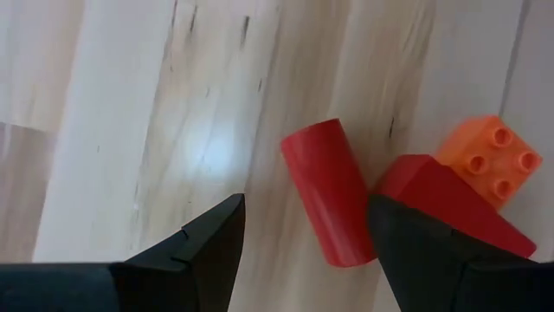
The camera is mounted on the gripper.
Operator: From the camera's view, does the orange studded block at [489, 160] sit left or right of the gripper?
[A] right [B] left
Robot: [A] right
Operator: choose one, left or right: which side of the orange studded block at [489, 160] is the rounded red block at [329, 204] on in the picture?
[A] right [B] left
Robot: [B] left
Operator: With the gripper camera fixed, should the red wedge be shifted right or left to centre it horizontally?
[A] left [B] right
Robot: [A] left
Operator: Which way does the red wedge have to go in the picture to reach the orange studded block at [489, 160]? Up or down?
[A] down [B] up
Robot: [B] up
